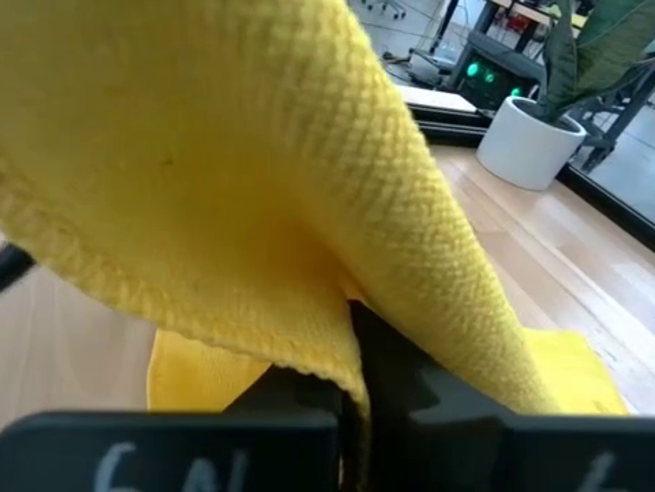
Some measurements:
how far away is the spot at (471, 364) from the camera in this shot
In inches, please.
Answer: 3.4 inches
Between the spot at (471, 364) and the spot at (32, 373), what's the distance? In inches, please.
Answer: 7.6 inches
Which is closer to the camera if you compare the spot at (603, 346) and the spot at (576, 220)?
Answer: the spot at (603, 346)
How far away from the viewer does the spot at (476, 86) sit? In inches, please.
Answer: 137.1 inches
So how far away from us is the spot at (579, 101) in this picture? In inches, please.
Answer: 19.9 inches
Between the spot at (32, 373) and the spot at (464, 145), which is further from where the shot was taken?
Answer: the spot at (464, 145)
